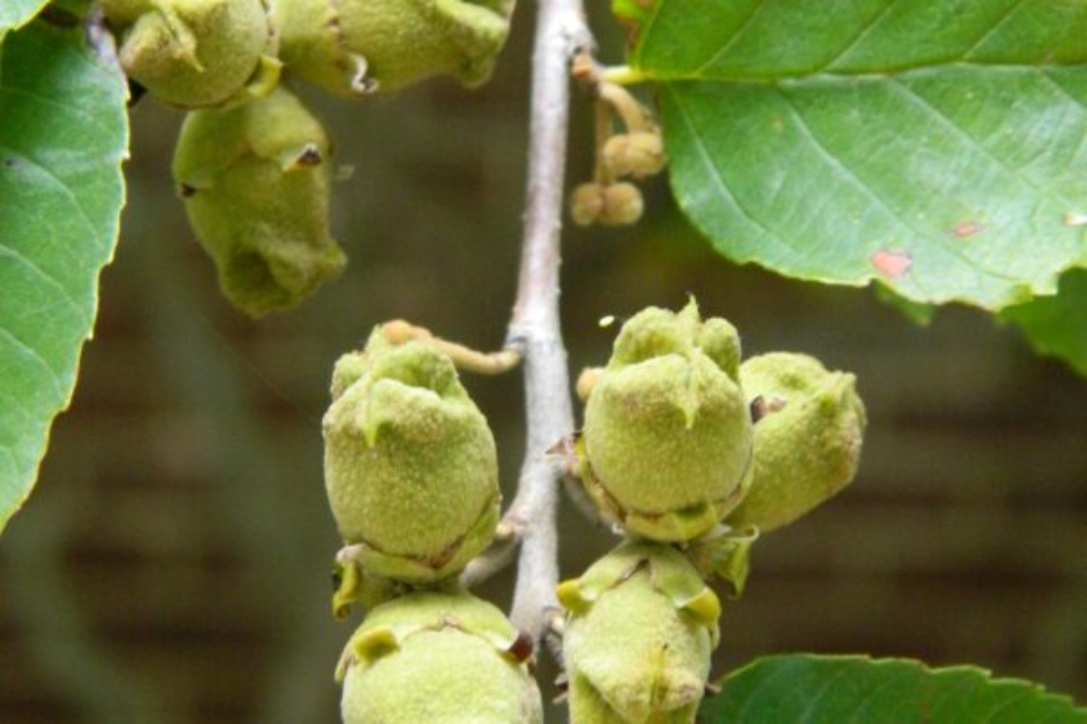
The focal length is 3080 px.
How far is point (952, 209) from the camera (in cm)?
18.3
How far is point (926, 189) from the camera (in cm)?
18.4
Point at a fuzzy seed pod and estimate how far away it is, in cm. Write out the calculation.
Location: (408, 462)
Edge pixels: (377, 328), (435, 580)
Apparent size = sqrt((435 - 377)^2 + (580 - 328)^2) = 259 px
Actual size: about 1.4 cm
Depth = focal length * actual size / apparent size = 3080 * 1.4 / 259 = 16.6 cm
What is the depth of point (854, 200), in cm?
18.6
